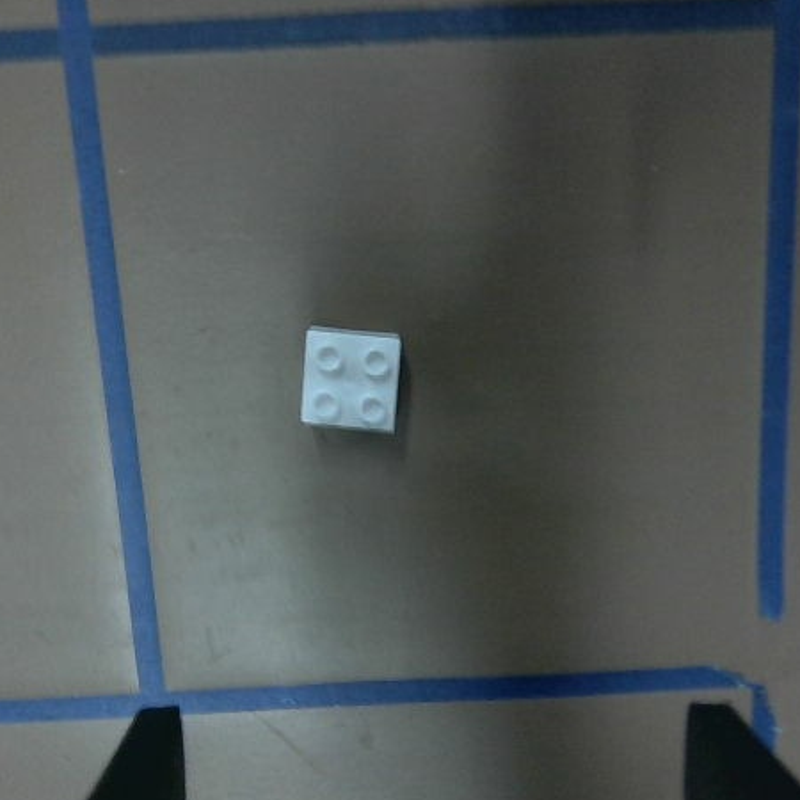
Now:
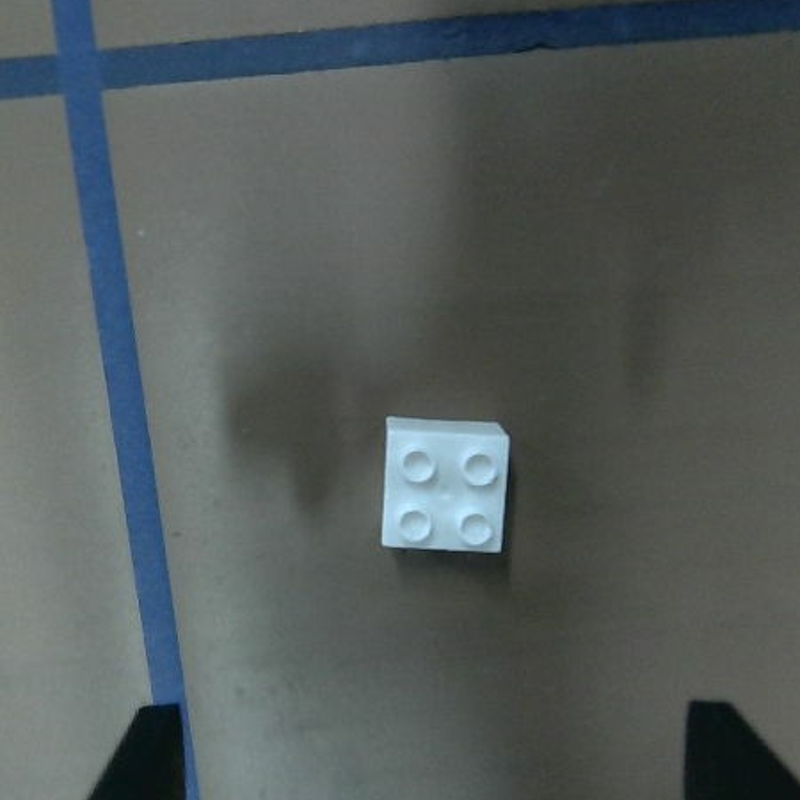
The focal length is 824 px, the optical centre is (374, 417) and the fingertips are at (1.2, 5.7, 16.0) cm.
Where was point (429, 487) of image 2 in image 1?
[337, 376]
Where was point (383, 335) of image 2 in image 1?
[310, 260]
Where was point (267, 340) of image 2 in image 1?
[219, 260]
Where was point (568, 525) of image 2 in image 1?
[451, 416]
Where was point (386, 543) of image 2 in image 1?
[305, 419]
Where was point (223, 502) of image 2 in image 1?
[181, 388]
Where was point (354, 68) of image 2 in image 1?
[290, 49]
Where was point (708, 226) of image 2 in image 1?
[561, 185]
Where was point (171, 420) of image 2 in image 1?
[142, 321]
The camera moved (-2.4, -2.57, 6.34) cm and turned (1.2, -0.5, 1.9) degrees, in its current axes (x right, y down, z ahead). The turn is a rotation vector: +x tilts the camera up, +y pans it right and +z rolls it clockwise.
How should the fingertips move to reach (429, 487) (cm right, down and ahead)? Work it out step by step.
In image 1: (337, 376)
Lens distortion: small
Corrected for the turn = (337, 376) rotated by (-1.2, 0.5, -1.9) degrees = (343, 394)
Disparity in y = 394 − 487 = -93 px
Pixels from centre = 394 − 417 = -23 px
Depth = (focal length × move down − pixels from centre × move ahead) / disparity = (824 × (-2.57) − (-23) × 6.34) / (-93) = (-2117.68 − (-145.82)) / (-93) = -1971.86 / (-93) = 21.2 cm
Right of the camera = (x − centre x) × depth / focal length = (429 − 374) × 21.2 / 824 = 1.4 cm
Down from the camera = (y − centre y) × depth / focal length = (487 − 417) × 21.2 / 824 = 1.8 cm
Offset = (right, down, depth) − fingertips = (1.4, 1.8, 21.2) − (1.2, 5.7, 16.0) = (0.2, -3.9, 5.2) cm
Between the fingers? no
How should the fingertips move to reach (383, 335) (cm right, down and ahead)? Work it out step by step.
In image 1: (310, 260)
Lens distortion: small
Corrected for the turn = (310, 260) rotated by (-1.2, 0.5, -1.9) degrees = (313, 280)
Disparity in x = 313 − 383 = -70 px
Pixels from centre = 313 − 374 = -61 px
Depth = (focal length × move right − pixels from centre × move ahead) / disparity = (824 × (-2.4) − (-61) × 6.34) / (-70) = (-1977.6 − (-386.74)) / (-70) = -1590.86 / (-70) = 22.7 cm
Right of the camera = (x − centre x) × depth / focal length = (383 − 374) × 22.7 / 824 = 0.2 cm
Down from the camera = (y − centre y) × depth / focal length = (335 − 417) × 22.7 / 824 = -2.3 cm
Offset = (right, down, depth) − fingertips = (0.2, -2.3, 22.7) − (1.2, 5.7, 16.0) = (-1.0, -8.0, 6.7) cm
Between the fingers? no
